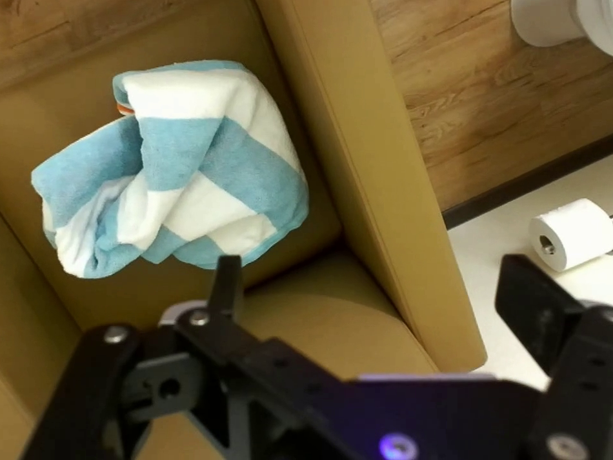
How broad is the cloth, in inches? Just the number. 15.3
